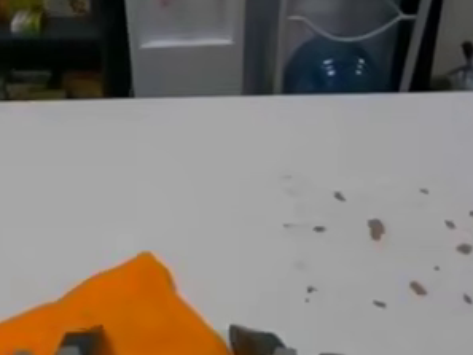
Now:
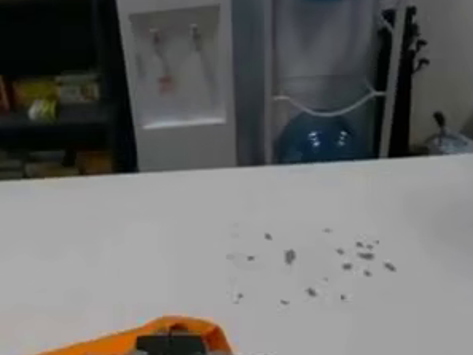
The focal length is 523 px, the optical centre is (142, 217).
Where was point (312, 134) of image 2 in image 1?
[327, 61]
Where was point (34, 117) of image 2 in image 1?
[16, 30]
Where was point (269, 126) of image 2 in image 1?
[282, 50]
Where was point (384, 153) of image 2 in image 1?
[405, 86]
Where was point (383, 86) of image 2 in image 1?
[413, 9]
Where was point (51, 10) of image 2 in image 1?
out of view
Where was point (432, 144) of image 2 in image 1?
[455, 77]
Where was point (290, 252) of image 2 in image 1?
[376, 222]
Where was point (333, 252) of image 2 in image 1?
[441, 225]
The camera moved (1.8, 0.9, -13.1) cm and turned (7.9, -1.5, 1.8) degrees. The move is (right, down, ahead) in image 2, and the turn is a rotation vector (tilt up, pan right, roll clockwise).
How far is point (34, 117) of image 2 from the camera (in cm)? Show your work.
Same point in image 1: (16, 30)
Lens distortion: small
Without the rotation = (16, 30) rotated by (-7.9, 1.5, -1.8) degrees = (30, 112)
Parallax in y = 112 − 117 = -5 px, too small to triangulate
Depth ≈ 167.6 cm
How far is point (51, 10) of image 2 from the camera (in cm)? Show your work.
Same point in image 1: out of view, so can't triangulate
Depth ≈ 175.7 cm
